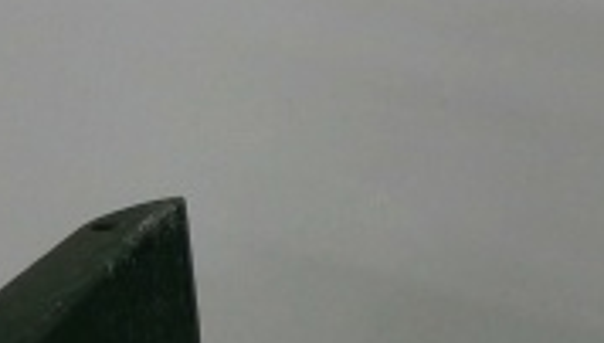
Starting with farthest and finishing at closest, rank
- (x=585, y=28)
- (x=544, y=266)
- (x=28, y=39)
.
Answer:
1. (x=28, y=39)
2. (x=585, y=28)
3. (x=544, y=266)

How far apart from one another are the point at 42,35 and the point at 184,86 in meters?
0.036

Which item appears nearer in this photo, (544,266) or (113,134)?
(544,266)

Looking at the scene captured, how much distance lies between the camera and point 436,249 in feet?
0.426

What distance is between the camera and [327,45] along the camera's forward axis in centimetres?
15.9

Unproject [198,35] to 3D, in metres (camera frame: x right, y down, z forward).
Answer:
(-0.021, -0.029, 0.166)

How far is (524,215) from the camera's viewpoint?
5.11 inches

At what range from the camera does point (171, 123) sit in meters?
0.155

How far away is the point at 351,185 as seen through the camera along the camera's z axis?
0.140m

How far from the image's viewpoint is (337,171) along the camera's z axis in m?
0.142

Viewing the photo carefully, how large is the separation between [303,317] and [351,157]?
33 mm

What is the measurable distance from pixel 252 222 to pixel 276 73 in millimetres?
35

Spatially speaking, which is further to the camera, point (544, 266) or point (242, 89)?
point (242, 89)

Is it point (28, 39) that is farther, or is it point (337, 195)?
point (28, 39)

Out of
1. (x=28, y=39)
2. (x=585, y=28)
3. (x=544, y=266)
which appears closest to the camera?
(x=544, y=266)

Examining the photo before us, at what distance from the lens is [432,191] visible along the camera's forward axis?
13.6cm

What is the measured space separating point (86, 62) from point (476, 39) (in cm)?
8.2

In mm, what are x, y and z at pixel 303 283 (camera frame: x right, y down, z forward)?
(1, 20, 131)

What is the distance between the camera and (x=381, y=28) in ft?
0.522

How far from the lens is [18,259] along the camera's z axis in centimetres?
14.4

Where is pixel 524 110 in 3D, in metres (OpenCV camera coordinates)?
(0.044, -0.012, 0.142)

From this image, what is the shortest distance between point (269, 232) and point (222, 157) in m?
0.020

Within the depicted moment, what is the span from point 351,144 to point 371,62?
2.0 centimetres
